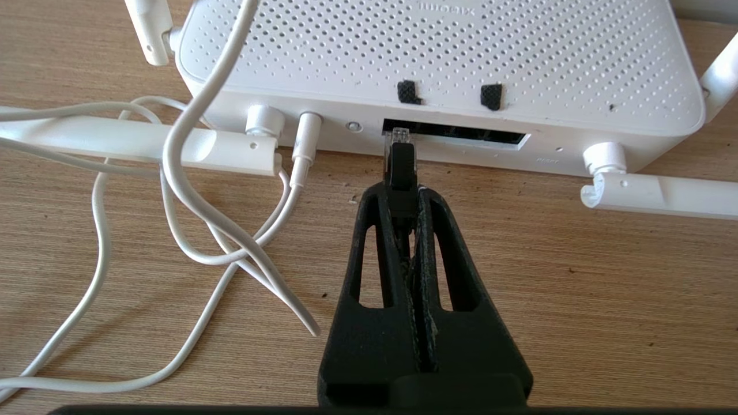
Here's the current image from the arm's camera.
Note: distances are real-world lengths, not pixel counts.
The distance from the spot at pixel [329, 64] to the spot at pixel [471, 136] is 60 mm.
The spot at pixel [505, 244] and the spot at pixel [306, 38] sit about 109 mm from each other.
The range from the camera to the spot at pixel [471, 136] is 145 mm.
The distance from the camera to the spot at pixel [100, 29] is 182 mm.
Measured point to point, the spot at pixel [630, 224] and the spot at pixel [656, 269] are 20 mm apart.
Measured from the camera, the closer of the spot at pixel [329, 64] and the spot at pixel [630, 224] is the spot at pixel [329, 64].
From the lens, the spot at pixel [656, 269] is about 149 mm away.
